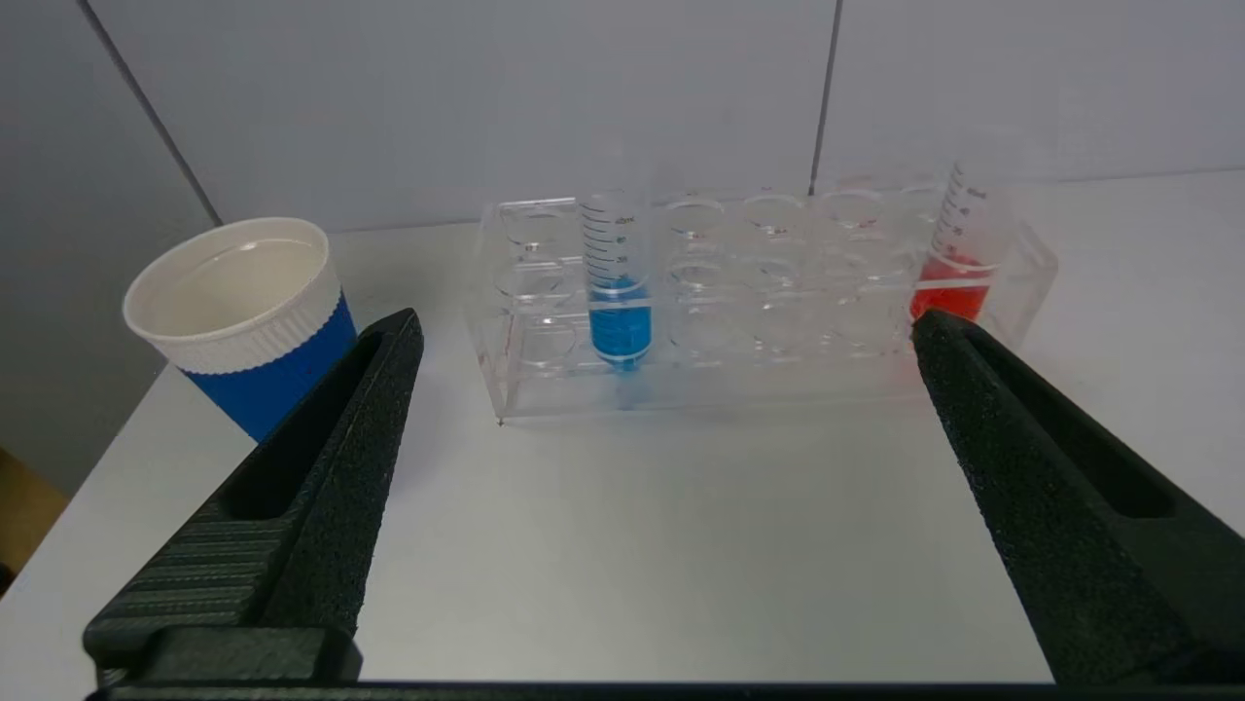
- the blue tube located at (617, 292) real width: 1 in.
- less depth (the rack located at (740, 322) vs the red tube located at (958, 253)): The red tube.
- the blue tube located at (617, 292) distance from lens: 10 in.
